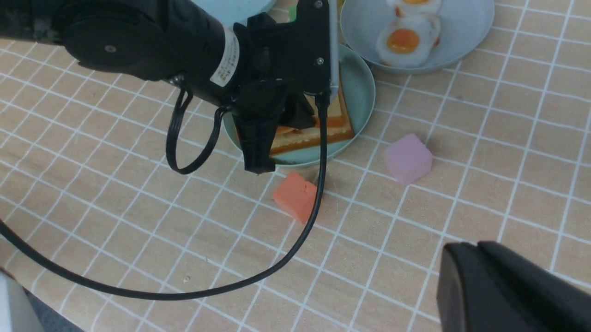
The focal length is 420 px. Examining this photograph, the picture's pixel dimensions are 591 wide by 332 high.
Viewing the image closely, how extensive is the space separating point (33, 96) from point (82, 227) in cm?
25.9

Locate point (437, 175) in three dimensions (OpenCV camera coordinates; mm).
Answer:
(139, 2, 437)

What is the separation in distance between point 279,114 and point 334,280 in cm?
17.0

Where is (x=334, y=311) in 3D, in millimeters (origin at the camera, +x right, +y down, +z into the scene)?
(28, 130, 394)

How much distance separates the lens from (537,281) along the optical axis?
9.1cm

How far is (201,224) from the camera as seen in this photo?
1.525ft

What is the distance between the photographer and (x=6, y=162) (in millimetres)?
568

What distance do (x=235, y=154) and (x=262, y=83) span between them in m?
0.199

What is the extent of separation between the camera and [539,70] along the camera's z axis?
0.472m

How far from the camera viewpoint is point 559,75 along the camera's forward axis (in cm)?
46.4

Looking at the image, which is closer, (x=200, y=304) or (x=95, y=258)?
(x=200, y=304)

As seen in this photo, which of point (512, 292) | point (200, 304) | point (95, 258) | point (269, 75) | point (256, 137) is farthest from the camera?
point (95, 258)

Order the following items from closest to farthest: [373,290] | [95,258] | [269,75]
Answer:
1. [269,75]
2. [373,290]
3. [95,258]

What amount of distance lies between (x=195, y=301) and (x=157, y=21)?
28.6cm

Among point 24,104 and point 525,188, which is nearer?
point 525,188

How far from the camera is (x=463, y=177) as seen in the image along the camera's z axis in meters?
0.431

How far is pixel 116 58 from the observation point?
25.0 centimetres

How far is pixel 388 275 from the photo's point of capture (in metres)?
0.400

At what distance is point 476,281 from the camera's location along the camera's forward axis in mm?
92

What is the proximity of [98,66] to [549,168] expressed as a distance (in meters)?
0.406

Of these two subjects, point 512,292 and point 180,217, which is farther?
point 180,217

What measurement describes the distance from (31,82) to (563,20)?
734mm

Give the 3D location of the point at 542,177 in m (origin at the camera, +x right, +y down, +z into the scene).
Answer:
(0.234, 0.004, 0.415)
